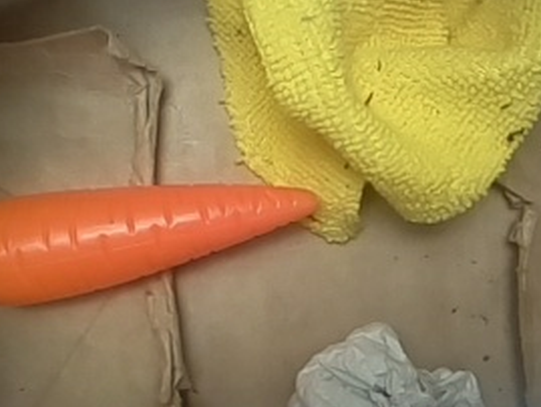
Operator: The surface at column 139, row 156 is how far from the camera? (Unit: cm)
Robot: roughly 18.4cm
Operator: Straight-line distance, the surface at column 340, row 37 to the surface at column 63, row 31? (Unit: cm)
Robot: roughly 8.4cm
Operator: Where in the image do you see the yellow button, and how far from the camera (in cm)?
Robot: not visible
